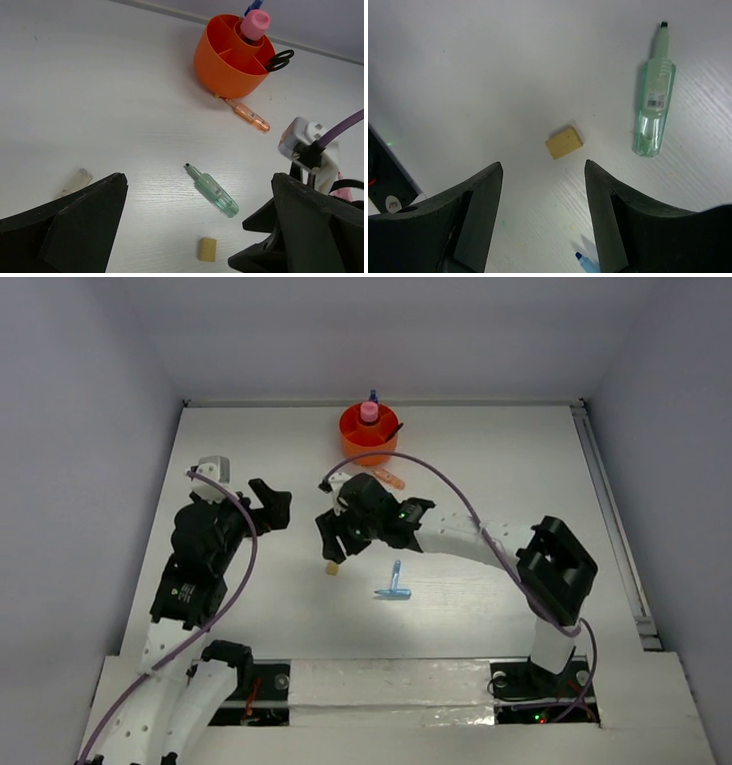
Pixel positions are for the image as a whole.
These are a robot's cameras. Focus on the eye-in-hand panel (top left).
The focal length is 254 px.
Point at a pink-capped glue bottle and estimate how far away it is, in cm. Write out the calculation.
Position in the image: (253, 24)
Endpoints: (245, 17), (266, 31)
Span in pixels = √((266 - 245)² + (31 - 17)²) = 25 px
True span ≈ 4.1 cm
Distance from the camera = focal length · true span / span in pixels = 254 · 4.1 / 25 = 41.7 cm
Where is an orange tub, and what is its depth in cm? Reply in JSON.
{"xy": [223, 72], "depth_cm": 43.8}
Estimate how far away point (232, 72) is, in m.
0.433
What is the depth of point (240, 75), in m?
0.437
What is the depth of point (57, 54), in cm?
41.1
